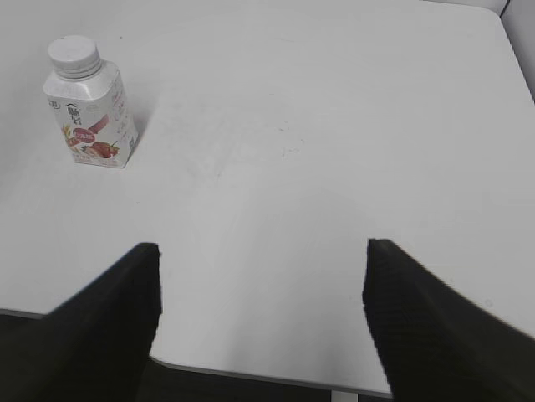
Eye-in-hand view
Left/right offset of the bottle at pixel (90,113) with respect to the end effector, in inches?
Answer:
6.0 inches to the left
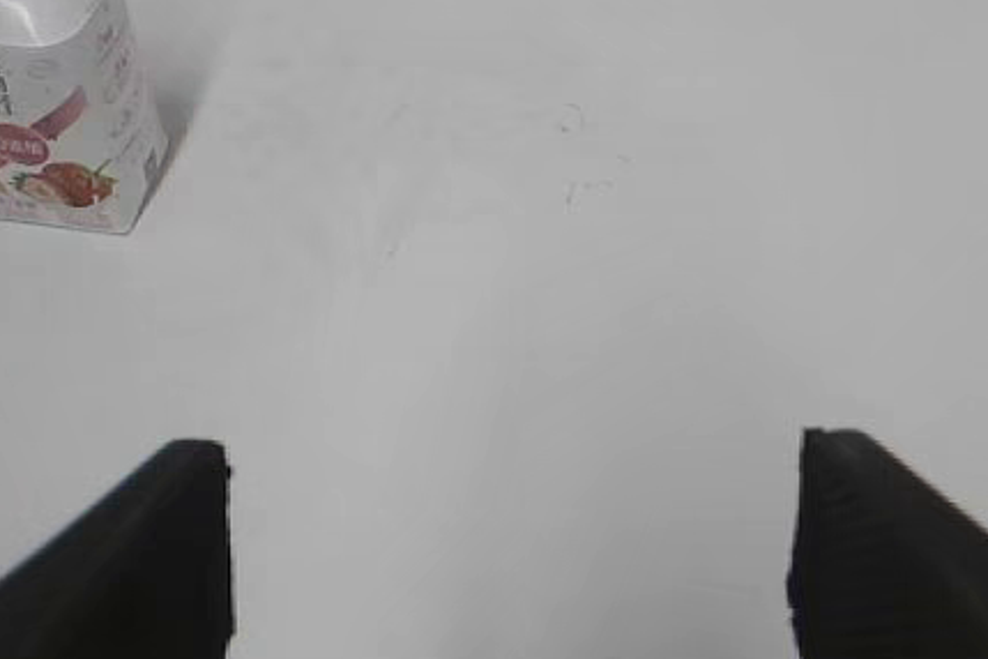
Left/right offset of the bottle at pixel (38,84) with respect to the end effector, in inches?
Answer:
6.0 inches to the left
